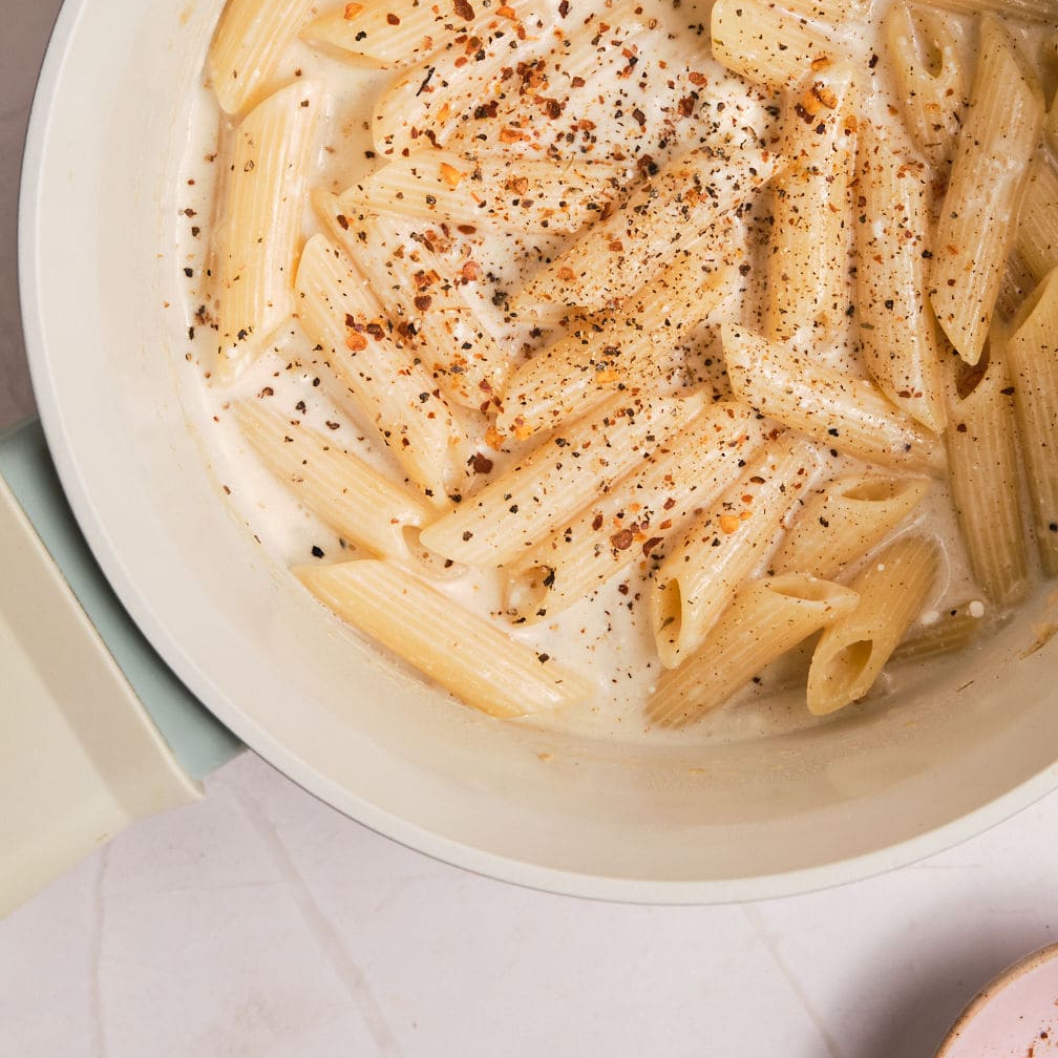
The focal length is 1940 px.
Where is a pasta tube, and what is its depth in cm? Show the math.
Location: (987, 193)
Endpoints: (959, 352), (1009, 35)
Size in pixels = √((1009 − 959)² + (352 − 35)²) = 321 px
True size ≈ 5.2 cm
Depth = focal length × true size ÷ size in pixels = 1940 × 5.2 ÷ 321 = 31.4 cm
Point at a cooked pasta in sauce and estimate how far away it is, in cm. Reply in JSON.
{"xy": [682, 238], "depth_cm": 31.5}
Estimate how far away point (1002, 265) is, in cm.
31.7
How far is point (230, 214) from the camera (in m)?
0.315
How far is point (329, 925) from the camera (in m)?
0.332
